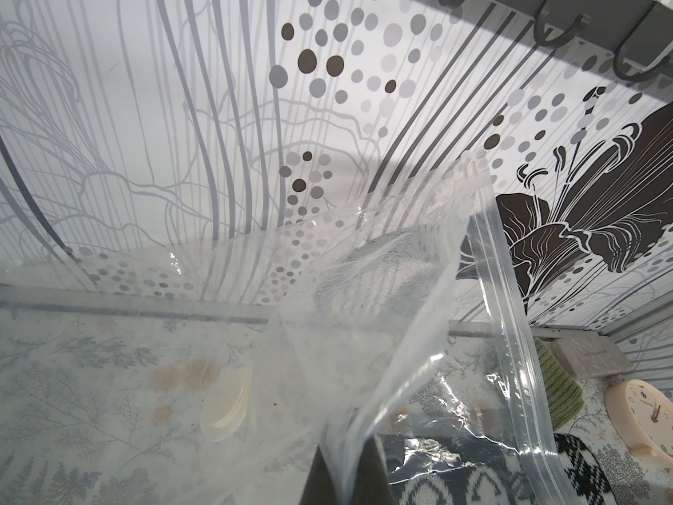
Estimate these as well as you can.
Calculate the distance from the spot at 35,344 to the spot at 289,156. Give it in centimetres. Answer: 35.8
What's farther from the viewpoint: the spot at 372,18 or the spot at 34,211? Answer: spot at 34,211
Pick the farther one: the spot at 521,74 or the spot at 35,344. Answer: spot at 35,344
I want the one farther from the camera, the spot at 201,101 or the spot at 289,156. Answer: spot at 289,156
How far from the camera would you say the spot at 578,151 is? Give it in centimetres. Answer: 31.8
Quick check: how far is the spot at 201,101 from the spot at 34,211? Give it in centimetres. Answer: 22.4
